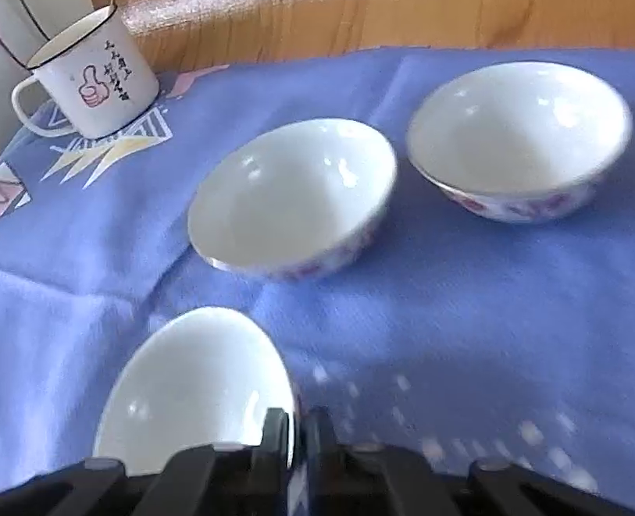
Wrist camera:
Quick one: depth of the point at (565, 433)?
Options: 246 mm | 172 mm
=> 172 mm
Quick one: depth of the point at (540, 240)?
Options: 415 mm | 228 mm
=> 228 mm
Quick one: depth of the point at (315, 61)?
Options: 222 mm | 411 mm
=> 411 mm
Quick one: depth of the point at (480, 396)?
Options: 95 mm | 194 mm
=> 194 mm
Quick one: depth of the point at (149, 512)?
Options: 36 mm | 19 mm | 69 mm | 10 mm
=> 69 mm
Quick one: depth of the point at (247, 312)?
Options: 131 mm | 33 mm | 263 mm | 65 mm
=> 263 mm
